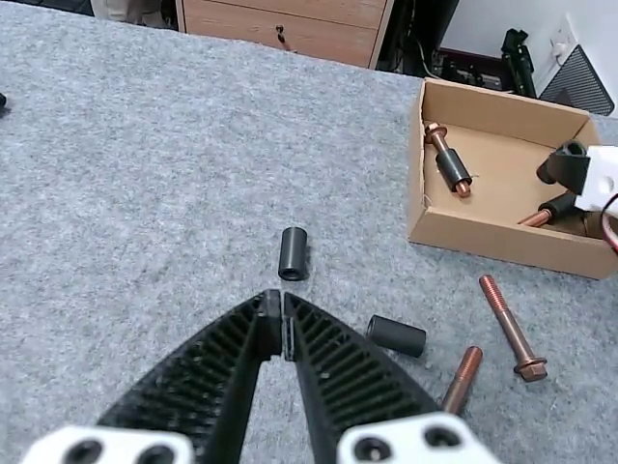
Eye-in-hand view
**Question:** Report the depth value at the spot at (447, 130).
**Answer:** I'd say 15.7 inches.

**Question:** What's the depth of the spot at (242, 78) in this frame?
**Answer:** I'd say 16.9 inches.

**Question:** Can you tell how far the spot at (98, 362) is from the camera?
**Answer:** Looks like 10.1 inches.

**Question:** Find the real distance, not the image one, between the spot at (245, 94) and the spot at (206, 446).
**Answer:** 14.8 inches or so.

